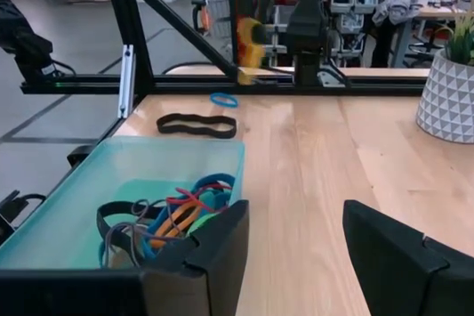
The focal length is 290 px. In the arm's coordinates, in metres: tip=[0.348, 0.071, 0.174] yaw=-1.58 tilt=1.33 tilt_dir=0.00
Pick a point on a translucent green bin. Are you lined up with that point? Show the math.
Translucent green bin: pixel (88, 191)
Where the gripper would land if it went straight down: below the picture
Offset right in the picture ≈ -0.237 m
Offset up in the picture ≈ 0.190 m
Picture right, in the arm's axes = (cos(yaw), sin(yaw)) = (cos(-1.58), sin(-1.58)) = (-0.009, -1.000)
Picture up, in the arm's axes = (-sin(yaw), cos(yaw)) = (1.000, -0.009)
Move = offset right · picture right + offset up · picture up = -0.237 · (-0.009, -1.000) + 0.190 · (1.000, -0.009) = (0.192, 0.235) m
New position = tip + move = (0.348, 0.071) + (0.192, 0.235) = (0.540, 0.306) m
Distance to move = √(0.192² + 0.235²) = 0.303 m
Lined up (within 0.02 m)? 0.303 ≥ 0.02, so no
